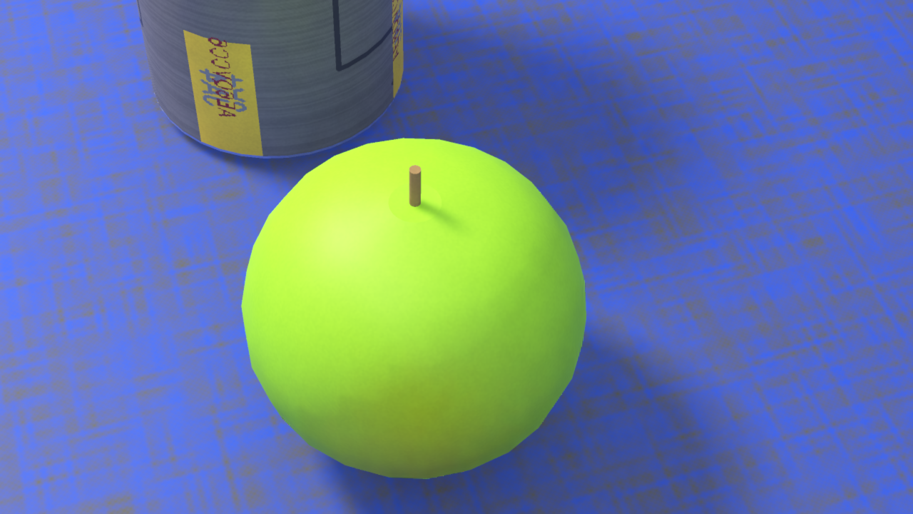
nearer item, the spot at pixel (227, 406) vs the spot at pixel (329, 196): the spot at pixel (329, 196)
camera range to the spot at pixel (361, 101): 16.0 inches
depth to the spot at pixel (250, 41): 14.8 inches
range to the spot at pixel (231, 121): 15.7 inches
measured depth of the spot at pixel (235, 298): 15.0 inches
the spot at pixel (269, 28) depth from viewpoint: 14.6 inches
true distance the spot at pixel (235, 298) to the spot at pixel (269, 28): 2.8 inches
